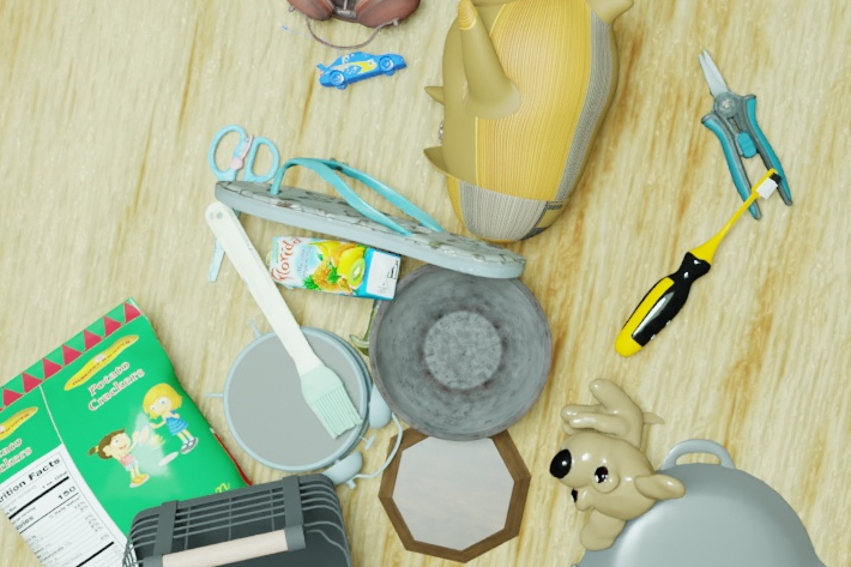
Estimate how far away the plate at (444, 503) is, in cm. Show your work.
Edges: (378, 495), (527, 495)
Actual size across the line of sight ≈ 12.5 cm
Apparent size = 527 - 378 = 149 px
Focal length ≈ 1100 px
Depth = focal length * actual size / apparent size = 1100 * 12.5 / 149 = 92.3 cm
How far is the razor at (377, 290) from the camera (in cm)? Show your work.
Edges: (388, 252), (358, 351)
Actual size across the line of sight ≈ 8.7 cm
Apparent size = sqrt((388 - 358)^2 + (351 - 252)^2) = 103 px
Depth = focal length * actual size / apparent size = 1100 * 8.7 / 103 = 92.9 cm
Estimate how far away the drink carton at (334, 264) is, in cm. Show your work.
Edges: (270, 259), (399, 275)
Actual size across the line of sight ≈ 10.6 cm
Apparent size = sqrt((399 - 270)^2 + (275 - 259)^2) = 130 px
Depth = focal length * actual size / apparent size = 1100 * 10.6 / 130 = 89.7 cm
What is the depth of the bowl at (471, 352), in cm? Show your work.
Edges: (368, 352), (552, 352)
Actual size across the line of sight ≈ 15.0 cm
Apparent size = 552 - 368 = 184 px
Depth = focal length * actual size / apparent size = 1100 * 15.0 / 184 = 89.7 cm
